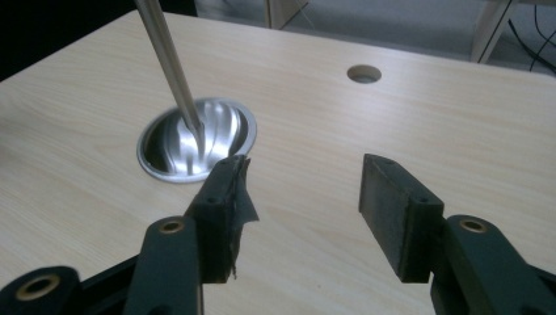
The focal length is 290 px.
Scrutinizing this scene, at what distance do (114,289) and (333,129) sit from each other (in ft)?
1.031

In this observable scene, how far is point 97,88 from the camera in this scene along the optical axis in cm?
44.6

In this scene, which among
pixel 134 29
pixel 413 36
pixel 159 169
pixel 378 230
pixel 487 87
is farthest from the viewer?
pixel 413 36

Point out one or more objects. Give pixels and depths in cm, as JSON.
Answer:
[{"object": "base dish", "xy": [196, 145], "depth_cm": 33.9}]

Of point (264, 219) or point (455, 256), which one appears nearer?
point (455, 256)

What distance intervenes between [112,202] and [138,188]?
0.030 m

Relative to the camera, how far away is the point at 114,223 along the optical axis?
288mm

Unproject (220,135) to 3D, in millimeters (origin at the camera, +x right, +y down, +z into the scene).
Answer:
(-68, -26, 345)

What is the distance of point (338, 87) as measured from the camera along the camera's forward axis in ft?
1.333

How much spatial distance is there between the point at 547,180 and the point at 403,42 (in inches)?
78.03

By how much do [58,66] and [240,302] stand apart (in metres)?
0.524

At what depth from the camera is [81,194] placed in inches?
12.39

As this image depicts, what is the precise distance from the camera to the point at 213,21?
0.566 meters

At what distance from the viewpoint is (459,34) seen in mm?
1999

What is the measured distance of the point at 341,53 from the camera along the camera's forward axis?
1.522 feet

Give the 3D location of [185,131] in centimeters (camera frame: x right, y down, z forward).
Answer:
(-11.4, -3.1, 35.4)

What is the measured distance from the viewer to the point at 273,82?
422mm

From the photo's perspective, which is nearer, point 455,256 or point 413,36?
point 455,256
